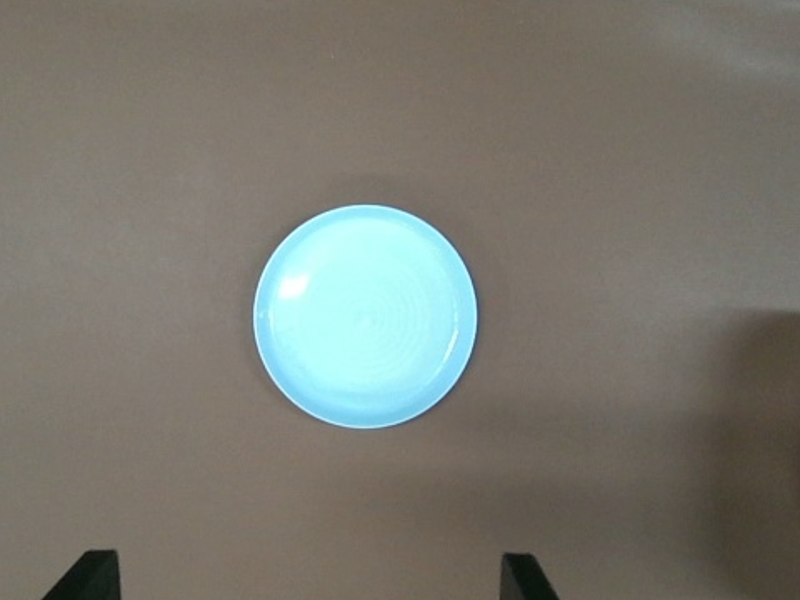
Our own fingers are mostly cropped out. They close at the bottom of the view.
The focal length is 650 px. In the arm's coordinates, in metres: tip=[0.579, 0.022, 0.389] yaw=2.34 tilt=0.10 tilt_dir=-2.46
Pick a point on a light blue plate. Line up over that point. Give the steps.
Light blue plate: pixel (365, 314)
Spot straight below the gripper: (335, 424)
Offset right in the picture: about 0.027 m
Offset up in the picture: about 0.092 m
Picture right, in the arm's axes = (cos(yaw), sin(yaw)) = (cos(2.34), sin(2.34)) = (-0.696, 0.718)
Picture up, in the arm's axes = (-sin(yaw), cos(yaw)) = (-0.718, -0.696)
Move = offset right * picture right + offset up * picture up = 0.027 * (-0.696, 0.718) + 0.092 * (-0.718, -0.696) = (-0.085, -0.045) m
New position = tip + move = (0.579, 0.022) + (-0.085, -0.045) = (0.494, -0.023) m
Distance to move = sqrt((-0.085)^2 + (-0.045)^2) = 0.096 m
Already lined up (within 0.02 m)? 0.096 >= 0.02, so no
